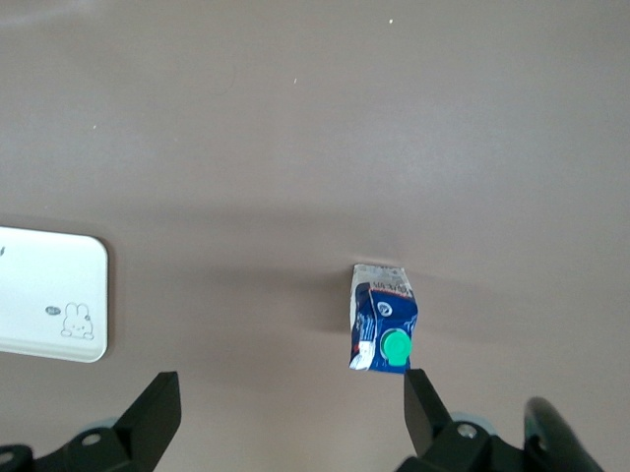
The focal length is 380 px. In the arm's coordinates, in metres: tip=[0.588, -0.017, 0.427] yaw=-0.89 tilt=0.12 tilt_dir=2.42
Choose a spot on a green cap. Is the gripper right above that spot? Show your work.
Green cap: pixel (395, 341)
Going straight down, the gripper lands at: (341, 238)
Error right in the picture ≈ 0.065 m
Error up in the picture ≈ -0.081 m
Picture right, in the arm's axes = (cos(yaw), sin(yaw)) = (cos(-0.89), sin(-0.89)) = (0.629, -0.777)
Picture up, in the arm's axes = (-sin(yaw), cos(yaw)) = (0.777, 0.629)
Move = error right × picture right + error up × picture up = 0.065 × (0.629, -0.777) + (-0.081) × (0.777, 0.629) = (-0.022, -0.101) m
Target = tip + move = (0.588, -0.017) + (-0.022, -0.101) = (0.566, -0.118) m
Distance to move = √((-0.022)² + (-0.101)²) = 0.103 m
Lined up (within 0.02 m)? 0.103 ≥ 0.02, so no
